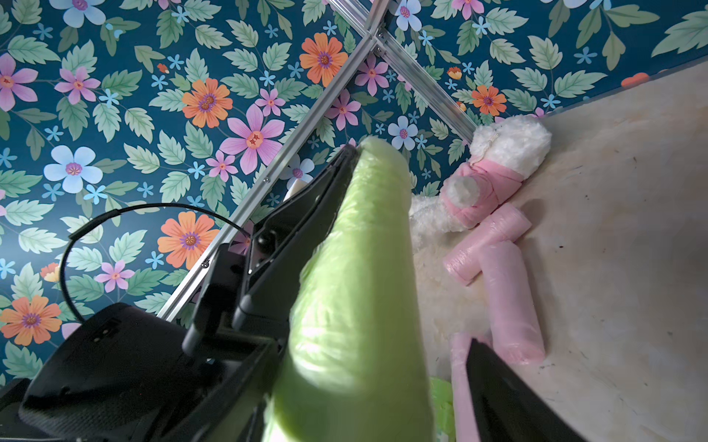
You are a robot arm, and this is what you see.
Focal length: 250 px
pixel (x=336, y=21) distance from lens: 61.6 cm
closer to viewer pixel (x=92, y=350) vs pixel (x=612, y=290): Pixel (x=92, y=350)
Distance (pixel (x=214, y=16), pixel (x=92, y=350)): 67.5 cm
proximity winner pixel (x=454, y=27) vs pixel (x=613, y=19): Pixel (x=613, y=19)
